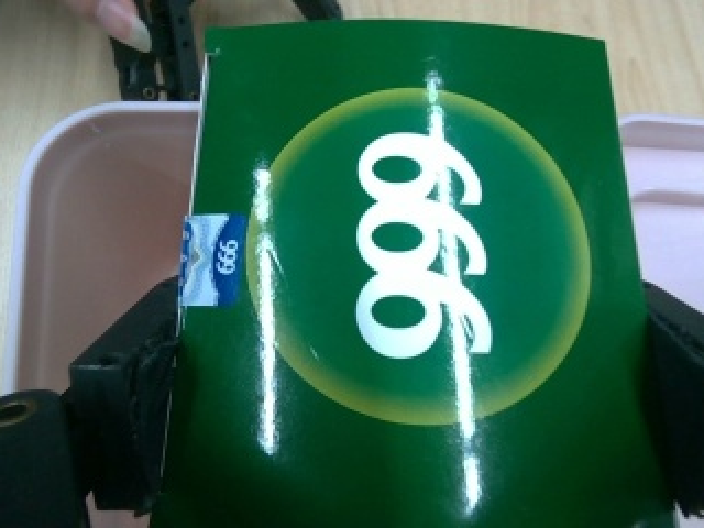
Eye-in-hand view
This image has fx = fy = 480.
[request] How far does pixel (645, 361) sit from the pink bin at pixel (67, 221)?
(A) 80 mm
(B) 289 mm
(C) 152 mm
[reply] (C)
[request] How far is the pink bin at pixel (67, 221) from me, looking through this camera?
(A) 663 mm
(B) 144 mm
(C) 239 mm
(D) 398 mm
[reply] (B)
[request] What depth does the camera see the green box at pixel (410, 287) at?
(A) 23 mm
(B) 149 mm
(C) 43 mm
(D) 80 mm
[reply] (D)
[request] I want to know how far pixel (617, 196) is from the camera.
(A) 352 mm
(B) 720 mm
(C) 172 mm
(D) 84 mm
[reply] (D)
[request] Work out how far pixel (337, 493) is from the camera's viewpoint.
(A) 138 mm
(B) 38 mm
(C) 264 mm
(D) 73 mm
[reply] (D)
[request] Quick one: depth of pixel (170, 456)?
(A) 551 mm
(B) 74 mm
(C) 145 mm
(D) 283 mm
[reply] (B)
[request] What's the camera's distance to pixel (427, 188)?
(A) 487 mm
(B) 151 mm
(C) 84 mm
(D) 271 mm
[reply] (C)
